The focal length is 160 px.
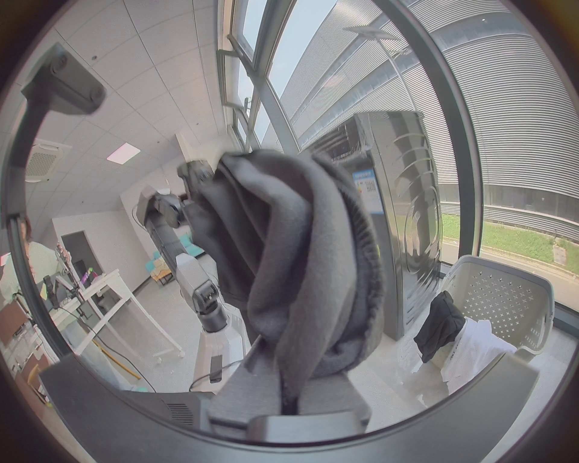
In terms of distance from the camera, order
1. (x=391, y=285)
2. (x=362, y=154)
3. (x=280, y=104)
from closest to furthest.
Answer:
(x=362, y=154)
(x=391, y=285)
(x=280, y=104)

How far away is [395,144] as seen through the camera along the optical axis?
326mm

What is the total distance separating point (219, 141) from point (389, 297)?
204.57 inches

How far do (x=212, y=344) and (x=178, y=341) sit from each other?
1301mm

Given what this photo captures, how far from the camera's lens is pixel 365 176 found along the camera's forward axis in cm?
34.4

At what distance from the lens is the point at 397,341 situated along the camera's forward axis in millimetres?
532

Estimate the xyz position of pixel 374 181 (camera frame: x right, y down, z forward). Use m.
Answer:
(0.198, -0.117, 0.329)

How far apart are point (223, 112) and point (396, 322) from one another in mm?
4480

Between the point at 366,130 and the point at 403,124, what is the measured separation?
18.6 centimetres

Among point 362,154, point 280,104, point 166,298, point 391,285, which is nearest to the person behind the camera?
point 362,154

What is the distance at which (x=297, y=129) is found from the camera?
152.5 cm

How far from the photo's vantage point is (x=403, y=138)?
33.8 centimetres

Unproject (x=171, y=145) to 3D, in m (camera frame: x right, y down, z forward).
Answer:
(-3.020, -2.204, 3.095)

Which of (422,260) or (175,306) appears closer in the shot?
(422,260)

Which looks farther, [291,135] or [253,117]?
[253,117]

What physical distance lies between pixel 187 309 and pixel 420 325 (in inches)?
89.97

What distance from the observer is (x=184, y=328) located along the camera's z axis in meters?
1.281

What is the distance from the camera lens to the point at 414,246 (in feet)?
1.370

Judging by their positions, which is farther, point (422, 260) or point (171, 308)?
point (171, 308)

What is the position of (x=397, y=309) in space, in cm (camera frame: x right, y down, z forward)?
(37.8, 27.4, 45.0)

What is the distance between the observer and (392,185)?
338 mm

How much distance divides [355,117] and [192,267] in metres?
0.551

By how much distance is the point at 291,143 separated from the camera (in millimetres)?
1607
